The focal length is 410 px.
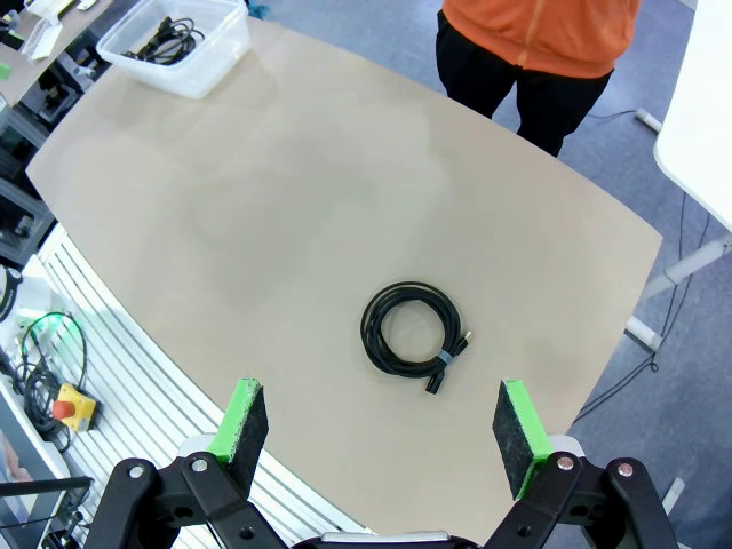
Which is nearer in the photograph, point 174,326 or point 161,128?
point 174,326

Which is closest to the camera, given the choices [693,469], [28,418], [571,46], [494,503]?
[494,503]

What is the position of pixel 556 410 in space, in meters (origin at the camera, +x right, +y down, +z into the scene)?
(0.249, 0.168, 0.495)

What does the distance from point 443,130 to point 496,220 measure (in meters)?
0.172

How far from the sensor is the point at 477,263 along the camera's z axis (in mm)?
560

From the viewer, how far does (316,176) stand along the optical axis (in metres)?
0.623

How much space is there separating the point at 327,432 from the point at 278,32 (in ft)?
2.479

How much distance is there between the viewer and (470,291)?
0.551 metres

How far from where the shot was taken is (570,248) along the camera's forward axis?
0.552 m

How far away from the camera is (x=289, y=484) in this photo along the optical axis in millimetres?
635

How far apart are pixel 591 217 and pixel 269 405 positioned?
0.541 meters

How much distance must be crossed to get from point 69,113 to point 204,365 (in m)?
0.748

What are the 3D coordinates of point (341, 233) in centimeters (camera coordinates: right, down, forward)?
(-3.8, -7.1, 59.3)

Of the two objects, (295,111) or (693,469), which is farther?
(693,469)

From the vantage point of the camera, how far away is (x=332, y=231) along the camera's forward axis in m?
0.595

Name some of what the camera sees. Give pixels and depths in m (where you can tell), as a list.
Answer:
- loose coiled cable [411, 326]
- tan table [230, 206]: 0.626 m

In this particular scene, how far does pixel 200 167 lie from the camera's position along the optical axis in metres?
0.656

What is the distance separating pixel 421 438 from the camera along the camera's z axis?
1.657ft
